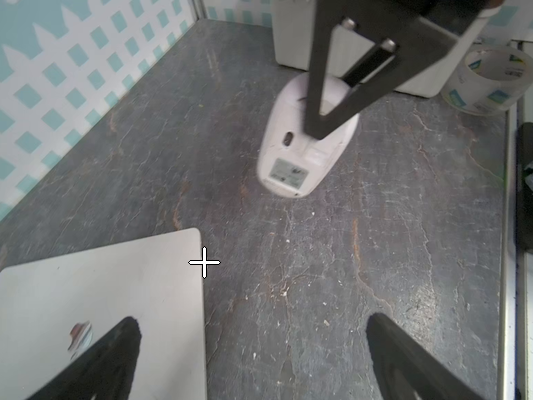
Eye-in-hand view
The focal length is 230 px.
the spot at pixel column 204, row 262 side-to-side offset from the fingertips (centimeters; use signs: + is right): -6
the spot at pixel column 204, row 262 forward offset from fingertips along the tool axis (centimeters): 18
